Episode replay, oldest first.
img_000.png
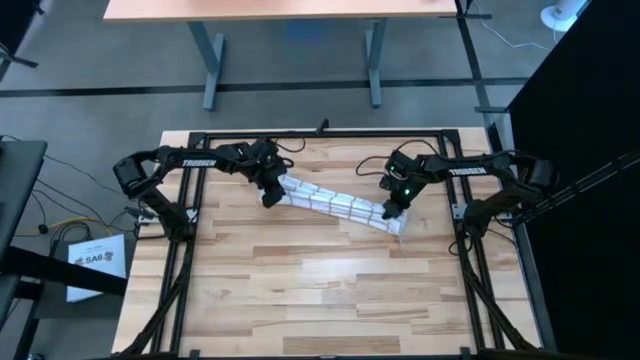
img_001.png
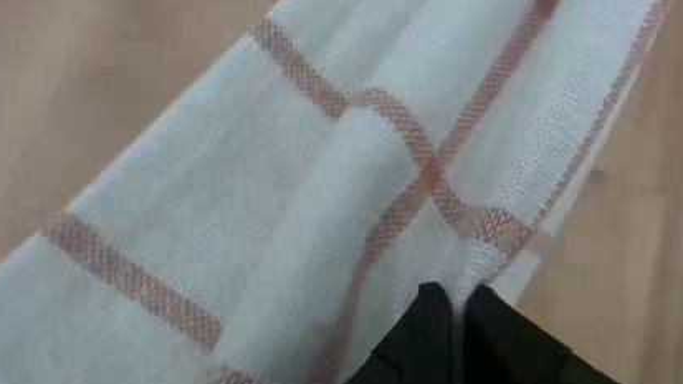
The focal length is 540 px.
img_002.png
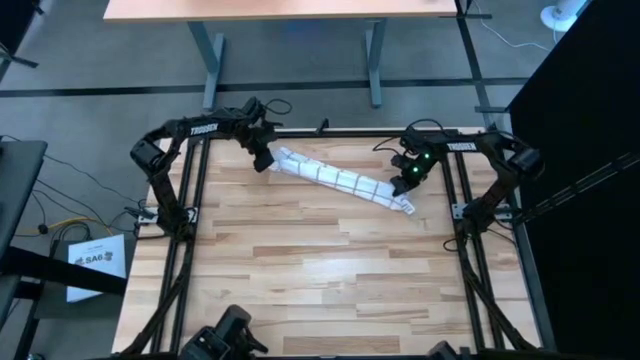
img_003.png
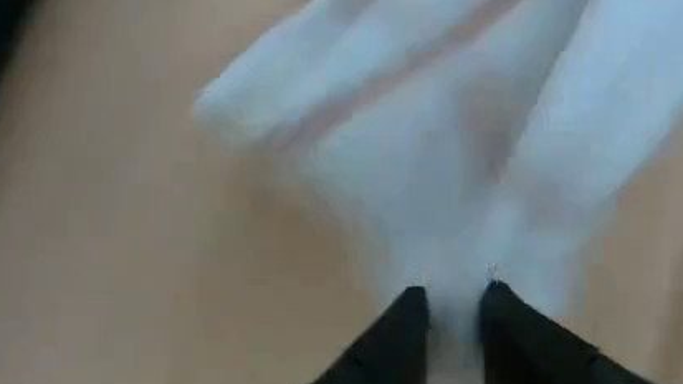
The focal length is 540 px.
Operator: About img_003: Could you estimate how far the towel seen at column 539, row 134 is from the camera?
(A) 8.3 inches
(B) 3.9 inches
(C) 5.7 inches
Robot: C
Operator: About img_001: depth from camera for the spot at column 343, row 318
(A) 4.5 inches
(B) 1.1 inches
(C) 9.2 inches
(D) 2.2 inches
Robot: A
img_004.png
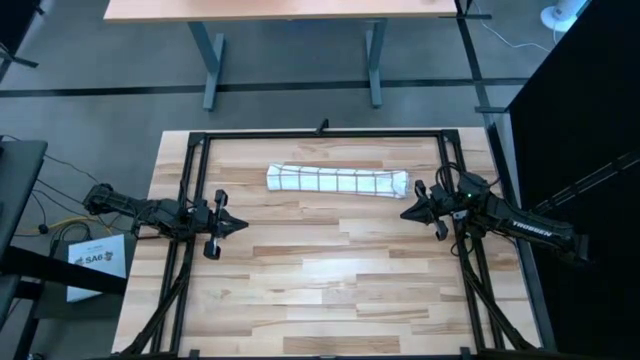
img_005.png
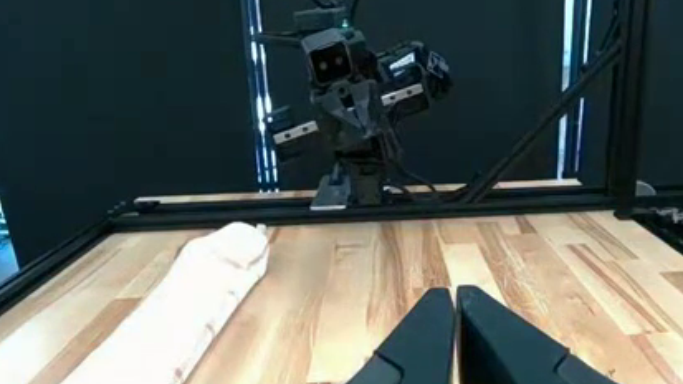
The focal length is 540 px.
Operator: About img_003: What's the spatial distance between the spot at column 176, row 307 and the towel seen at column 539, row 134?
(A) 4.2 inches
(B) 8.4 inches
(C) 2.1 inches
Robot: A
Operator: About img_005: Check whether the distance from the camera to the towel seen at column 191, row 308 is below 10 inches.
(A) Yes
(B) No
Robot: B
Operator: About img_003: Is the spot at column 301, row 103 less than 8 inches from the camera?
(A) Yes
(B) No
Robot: A
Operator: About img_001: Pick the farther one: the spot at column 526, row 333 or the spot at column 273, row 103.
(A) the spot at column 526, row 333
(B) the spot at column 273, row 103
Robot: B
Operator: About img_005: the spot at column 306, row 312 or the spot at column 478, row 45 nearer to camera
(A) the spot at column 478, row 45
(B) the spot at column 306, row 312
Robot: B
